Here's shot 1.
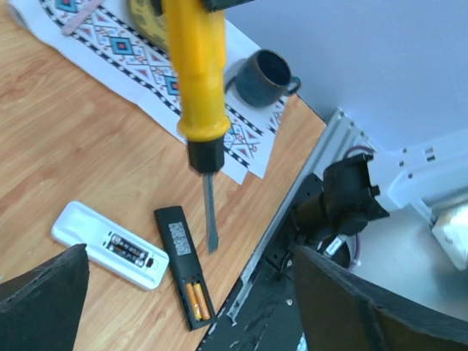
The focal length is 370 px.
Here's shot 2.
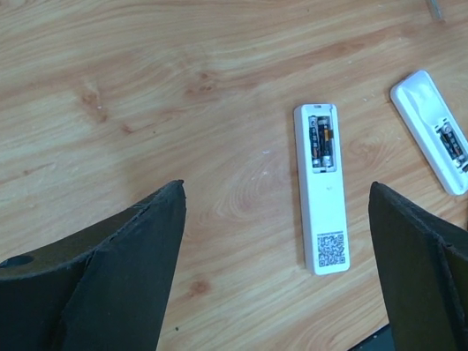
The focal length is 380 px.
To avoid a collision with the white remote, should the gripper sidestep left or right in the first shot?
Right
